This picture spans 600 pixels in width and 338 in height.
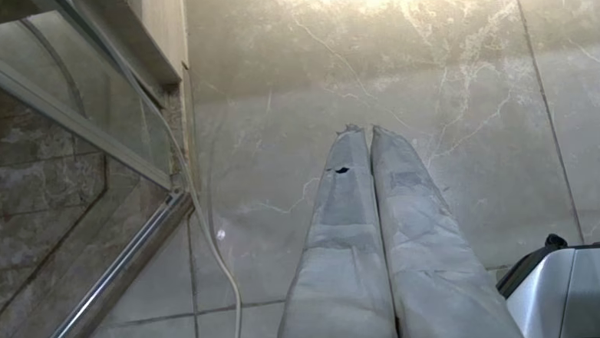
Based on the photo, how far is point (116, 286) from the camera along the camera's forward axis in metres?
0.663

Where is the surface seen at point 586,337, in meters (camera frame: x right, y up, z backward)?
(0.265, -0.156, -0.448)

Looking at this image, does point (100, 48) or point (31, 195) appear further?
point (31, 195)

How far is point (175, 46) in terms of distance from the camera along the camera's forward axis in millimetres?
702

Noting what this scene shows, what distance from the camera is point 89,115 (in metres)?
0.462

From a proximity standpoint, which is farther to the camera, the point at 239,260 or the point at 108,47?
the point at 239,260

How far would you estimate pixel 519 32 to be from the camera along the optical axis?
769mm

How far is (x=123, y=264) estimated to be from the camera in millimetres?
662

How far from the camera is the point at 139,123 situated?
60.4 centimetres

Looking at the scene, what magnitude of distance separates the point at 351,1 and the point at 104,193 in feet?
1.544

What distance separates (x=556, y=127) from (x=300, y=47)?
409 millimetres

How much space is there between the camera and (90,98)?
472 mm

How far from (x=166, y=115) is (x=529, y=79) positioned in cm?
54.6

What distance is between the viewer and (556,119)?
735 millimetres

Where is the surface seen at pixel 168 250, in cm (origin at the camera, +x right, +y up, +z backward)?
(-18.4, -11.3, -70.1)

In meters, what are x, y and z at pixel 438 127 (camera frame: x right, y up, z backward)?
(0.206, 0.063, -0.738)

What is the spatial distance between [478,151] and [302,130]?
263 mm

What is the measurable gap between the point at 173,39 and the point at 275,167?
0.748 ft

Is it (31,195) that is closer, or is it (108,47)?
(108,47)

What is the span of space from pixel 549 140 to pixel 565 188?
0.248 ft

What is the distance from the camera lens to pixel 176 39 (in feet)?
2.350
